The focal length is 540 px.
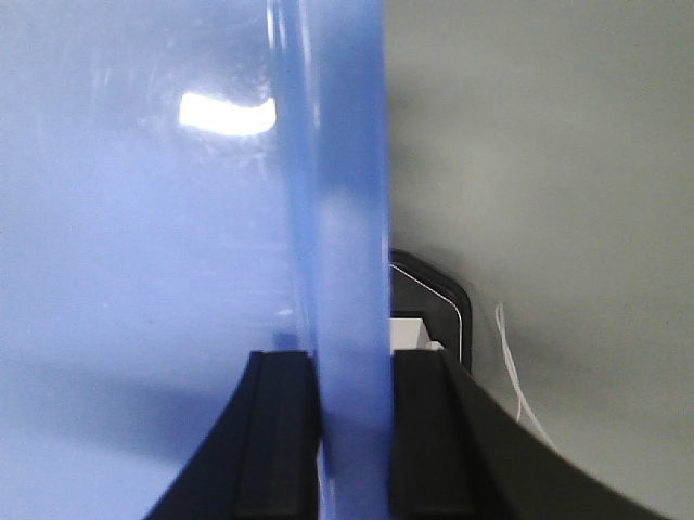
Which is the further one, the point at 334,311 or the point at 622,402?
the point at 622,402

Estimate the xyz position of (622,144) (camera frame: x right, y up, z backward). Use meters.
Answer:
(0.469, 0.167, -0.920)

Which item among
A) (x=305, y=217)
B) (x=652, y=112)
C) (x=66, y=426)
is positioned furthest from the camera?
(x=652, y=112)

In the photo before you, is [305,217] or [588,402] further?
[588,402]

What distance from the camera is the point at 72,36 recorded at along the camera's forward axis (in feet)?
0.43

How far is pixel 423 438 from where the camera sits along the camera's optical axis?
8.7 cm

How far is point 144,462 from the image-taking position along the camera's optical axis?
15.8 centimetres

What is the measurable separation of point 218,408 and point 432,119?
92.8cm

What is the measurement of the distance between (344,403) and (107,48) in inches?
4.06

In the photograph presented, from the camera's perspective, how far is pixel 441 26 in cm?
101.3

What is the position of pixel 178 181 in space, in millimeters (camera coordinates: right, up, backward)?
(-44, 16, -141)

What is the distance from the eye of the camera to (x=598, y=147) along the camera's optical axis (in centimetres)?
92.1

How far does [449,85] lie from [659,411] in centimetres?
72.3

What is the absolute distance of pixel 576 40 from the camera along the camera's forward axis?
975 mm

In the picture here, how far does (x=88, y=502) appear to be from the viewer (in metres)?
0.16

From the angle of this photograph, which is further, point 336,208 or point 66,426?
point 66,426

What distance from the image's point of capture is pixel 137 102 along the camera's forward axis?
0.14 m

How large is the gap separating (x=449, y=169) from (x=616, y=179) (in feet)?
0.92

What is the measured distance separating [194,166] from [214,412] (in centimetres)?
6.8

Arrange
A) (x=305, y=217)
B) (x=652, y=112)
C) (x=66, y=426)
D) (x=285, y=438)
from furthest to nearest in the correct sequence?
1. (x=652, y=112)
2. (x=66, y=426)
3. (x=305, y=217)
4. (x=285, y=438)

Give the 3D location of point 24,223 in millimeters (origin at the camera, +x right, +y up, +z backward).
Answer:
(-85, 5, -143)

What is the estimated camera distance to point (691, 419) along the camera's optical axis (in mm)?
1007
